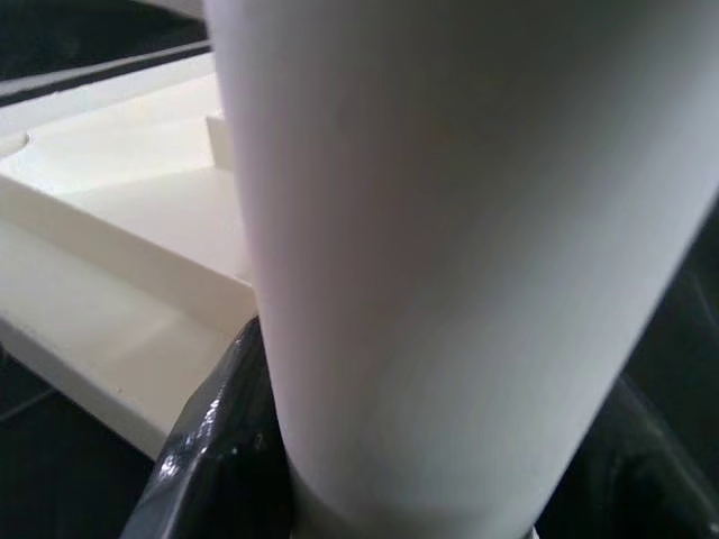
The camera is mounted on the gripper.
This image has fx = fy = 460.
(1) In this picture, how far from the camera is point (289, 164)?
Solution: 4.8 centimeters.
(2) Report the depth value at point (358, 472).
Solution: 5.3 centimeters.
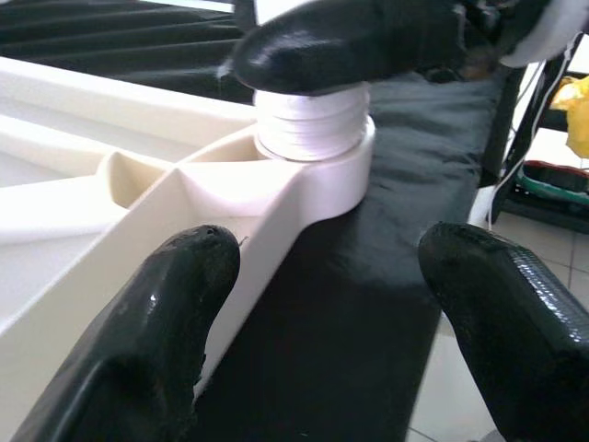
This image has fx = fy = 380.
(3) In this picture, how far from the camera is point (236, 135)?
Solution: 16.6 centimeters.
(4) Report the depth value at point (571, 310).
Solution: 6.0 centimeters.
